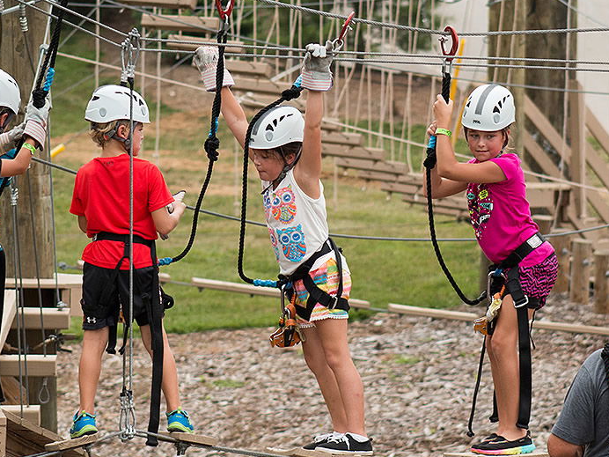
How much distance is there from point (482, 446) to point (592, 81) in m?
33.9

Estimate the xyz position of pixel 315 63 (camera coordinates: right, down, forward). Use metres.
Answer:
(0.04, -0.65, 9.63)

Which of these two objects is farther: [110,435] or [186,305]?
[186,305]

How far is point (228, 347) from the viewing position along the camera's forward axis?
2308 cm

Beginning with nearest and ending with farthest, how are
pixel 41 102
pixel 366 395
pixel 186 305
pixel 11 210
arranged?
pixel 41 102 → pixel 11 210 → pixel 366 395 → pixel 186 305

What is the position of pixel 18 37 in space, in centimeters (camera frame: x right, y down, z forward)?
(-175, -117, 1497)

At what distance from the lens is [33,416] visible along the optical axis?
12381 millimetres

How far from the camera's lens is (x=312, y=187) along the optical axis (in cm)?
1007

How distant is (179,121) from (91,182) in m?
31.7

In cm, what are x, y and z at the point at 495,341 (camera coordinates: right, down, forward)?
(81, 48, 1037)

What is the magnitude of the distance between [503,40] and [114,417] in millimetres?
4790

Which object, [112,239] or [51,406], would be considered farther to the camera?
[51,406]

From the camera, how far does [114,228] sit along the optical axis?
1016 cm

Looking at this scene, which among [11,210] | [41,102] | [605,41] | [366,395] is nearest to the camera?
[41,102]

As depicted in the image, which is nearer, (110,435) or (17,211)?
(110,435)

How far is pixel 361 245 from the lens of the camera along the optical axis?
1232 inches

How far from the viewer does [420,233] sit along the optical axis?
3133cm

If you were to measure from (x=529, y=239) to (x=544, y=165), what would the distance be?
1375 centimetres

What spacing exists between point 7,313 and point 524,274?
372 cm

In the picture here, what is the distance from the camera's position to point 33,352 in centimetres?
1594

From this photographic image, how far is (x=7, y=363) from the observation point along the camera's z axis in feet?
43.6

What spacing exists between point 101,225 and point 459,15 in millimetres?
37586

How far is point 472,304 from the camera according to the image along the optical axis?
10934 mm
